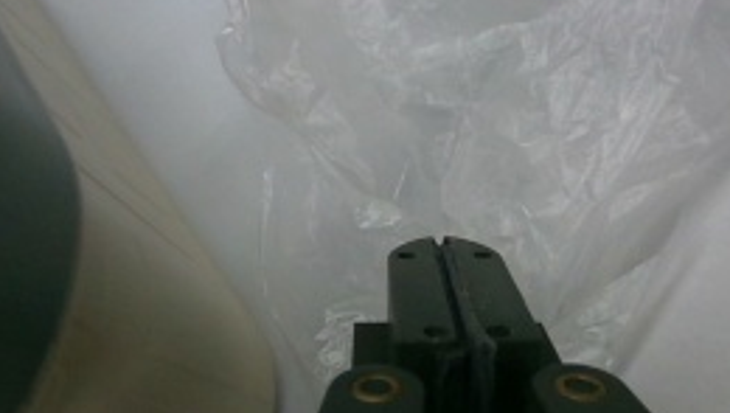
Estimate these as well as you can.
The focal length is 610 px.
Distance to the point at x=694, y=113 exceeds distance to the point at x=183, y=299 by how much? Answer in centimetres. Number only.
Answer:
2.8
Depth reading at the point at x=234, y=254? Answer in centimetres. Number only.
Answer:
16.0
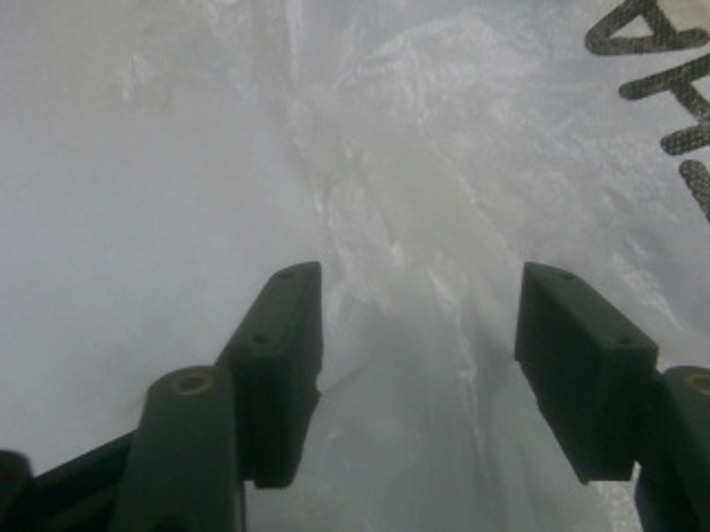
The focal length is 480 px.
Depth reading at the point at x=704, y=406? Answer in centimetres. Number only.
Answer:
5.9
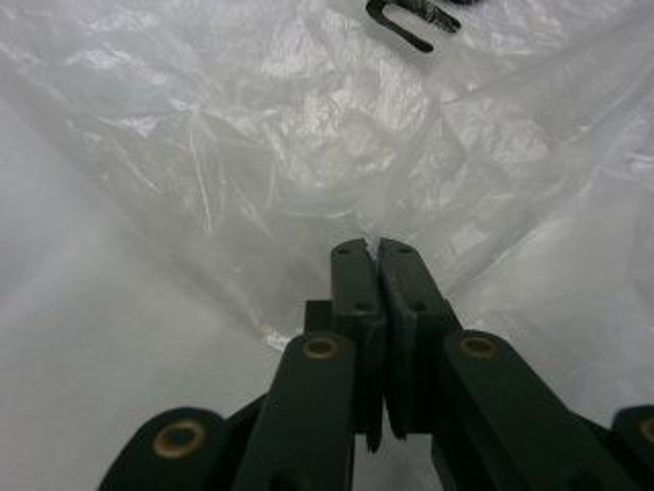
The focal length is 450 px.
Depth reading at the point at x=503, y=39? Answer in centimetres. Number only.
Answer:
15.0
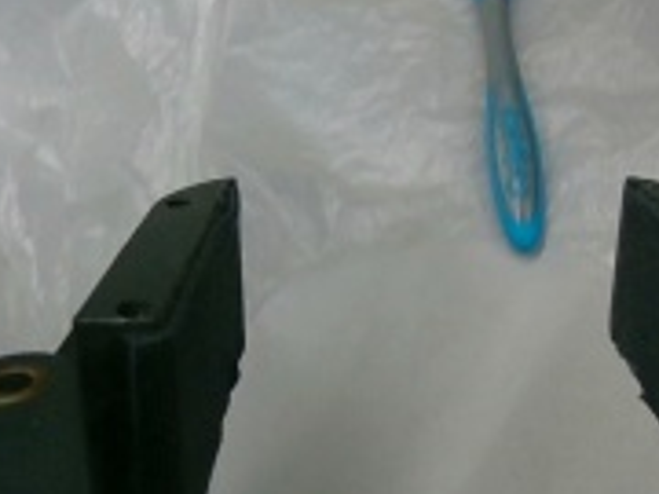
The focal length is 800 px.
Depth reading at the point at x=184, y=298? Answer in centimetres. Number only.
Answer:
7.2
